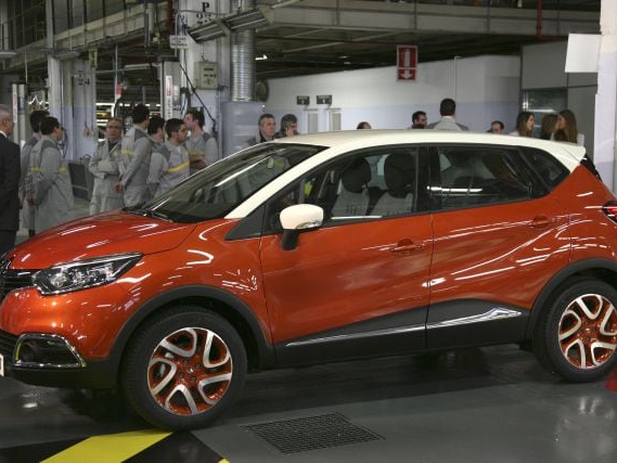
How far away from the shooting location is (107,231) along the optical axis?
17.2 ft

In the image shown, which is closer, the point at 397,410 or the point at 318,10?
the point at 397,410

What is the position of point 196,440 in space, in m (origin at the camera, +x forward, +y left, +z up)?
(5.03, 0.60, -1.12)

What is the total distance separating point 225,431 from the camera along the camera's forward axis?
5.20m

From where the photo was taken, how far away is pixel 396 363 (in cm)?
670

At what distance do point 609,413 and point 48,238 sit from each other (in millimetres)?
3450

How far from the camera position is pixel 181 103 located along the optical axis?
14.0 metres

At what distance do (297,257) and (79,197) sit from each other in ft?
59.4

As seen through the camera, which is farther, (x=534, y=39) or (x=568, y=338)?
(x=534, y=39)

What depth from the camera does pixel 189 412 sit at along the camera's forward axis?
16.9ft

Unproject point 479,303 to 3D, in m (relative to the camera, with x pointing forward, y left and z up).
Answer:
(5.73, -1.04, -0.43)

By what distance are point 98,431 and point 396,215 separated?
2099mm

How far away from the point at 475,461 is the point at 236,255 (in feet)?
5.41

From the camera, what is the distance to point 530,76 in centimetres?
1797

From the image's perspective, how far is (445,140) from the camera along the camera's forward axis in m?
5.87

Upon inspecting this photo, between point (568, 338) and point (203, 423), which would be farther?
point (568, 338)

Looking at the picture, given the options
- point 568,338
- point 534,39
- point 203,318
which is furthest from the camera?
point 534,39

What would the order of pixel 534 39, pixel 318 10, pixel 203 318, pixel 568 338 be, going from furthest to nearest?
pixel 534 39 > pixel 318 10 > pixel 568 338 > pixel 203 318

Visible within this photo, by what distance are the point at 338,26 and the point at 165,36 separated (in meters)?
3.20

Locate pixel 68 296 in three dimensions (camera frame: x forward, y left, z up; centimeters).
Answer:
(483, 123, -33)

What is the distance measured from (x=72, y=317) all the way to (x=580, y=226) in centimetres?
322

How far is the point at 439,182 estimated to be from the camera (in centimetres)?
576

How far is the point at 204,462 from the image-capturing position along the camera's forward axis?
470 centimetres
